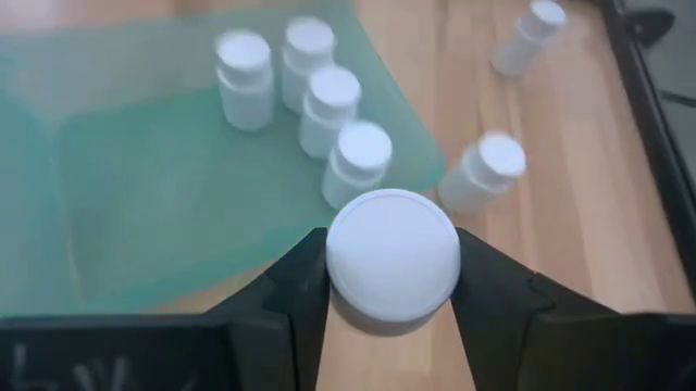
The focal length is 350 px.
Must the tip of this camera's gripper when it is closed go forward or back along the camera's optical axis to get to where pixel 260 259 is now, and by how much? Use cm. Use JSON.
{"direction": "forward", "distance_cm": 14.7}

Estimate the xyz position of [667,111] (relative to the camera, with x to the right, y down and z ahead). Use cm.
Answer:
(35.8, -9.5, 39.4)

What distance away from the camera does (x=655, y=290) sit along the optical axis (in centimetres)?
31.0

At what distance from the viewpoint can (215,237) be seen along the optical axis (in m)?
0.257

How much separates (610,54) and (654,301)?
0.318 metres

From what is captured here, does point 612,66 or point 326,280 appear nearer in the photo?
point 326,280

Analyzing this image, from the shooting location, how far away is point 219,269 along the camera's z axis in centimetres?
24.7

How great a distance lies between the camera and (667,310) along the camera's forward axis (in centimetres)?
30.4

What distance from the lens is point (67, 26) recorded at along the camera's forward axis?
313 millimetres

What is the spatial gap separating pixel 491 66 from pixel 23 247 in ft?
1.457

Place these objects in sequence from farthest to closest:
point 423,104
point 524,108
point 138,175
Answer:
point 524,108
point 423,104
point 138,175

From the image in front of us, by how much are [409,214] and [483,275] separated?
26mm

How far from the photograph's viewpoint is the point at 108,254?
0.781 ft

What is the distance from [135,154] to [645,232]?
458 mm

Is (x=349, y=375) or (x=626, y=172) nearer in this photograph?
(x=349, y=375)

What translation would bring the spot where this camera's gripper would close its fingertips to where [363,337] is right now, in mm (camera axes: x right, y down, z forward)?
(1, 80, 137)

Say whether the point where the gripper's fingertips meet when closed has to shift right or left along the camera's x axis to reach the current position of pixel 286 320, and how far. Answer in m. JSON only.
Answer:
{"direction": "left", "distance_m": 0.021}

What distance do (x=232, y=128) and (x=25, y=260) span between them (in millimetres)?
163

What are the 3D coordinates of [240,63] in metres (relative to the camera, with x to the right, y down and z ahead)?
(-0.072, -0.090, 0.240)

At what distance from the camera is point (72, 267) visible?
0.229m

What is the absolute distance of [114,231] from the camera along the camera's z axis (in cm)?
24.5

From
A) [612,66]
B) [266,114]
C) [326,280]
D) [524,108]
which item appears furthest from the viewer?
[612,66]

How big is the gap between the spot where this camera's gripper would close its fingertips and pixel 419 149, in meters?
0.159

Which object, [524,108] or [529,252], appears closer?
[529,252]

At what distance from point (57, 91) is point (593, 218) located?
0.460m

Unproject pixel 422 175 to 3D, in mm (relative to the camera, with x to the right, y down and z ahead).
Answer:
(52, -14, 245)

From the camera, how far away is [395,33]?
391mm
